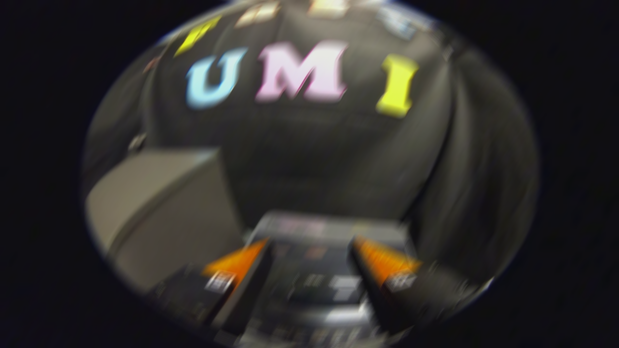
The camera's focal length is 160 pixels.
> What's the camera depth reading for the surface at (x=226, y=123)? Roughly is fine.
Looking through the camera, the surface at (x=226, y=123) is about 627 mm away.
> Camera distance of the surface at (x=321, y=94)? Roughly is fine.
The depth at the surface at (x=321, y=94) is 572 mm.
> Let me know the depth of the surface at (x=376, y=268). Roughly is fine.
The camera's distance to the surface at (x=376, y=268) comes out to 89 mm.
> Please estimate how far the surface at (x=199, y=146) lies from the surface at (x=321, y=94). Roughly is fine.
The 3D distance between the surface at (x=199, y=146) and the surface at (x=321, y=94) comes to 706 mm.
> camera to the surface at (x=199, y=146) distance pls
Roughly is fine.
By my estimate, the surface at (x=199, y=146) is 679 mm from the camera.
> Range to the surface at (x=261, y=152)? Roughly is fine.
The camera is separated from the surface at (x=261, y=152) by 708 mm.
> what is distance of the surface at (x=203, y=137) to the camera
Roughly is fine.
The depth of the surface at (x=203, y=137) is 655 mm.
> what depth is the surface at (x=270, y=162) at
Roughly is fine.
Along the camera's viewing axis, the surface at (x=270, y=162) is 733 mm out.
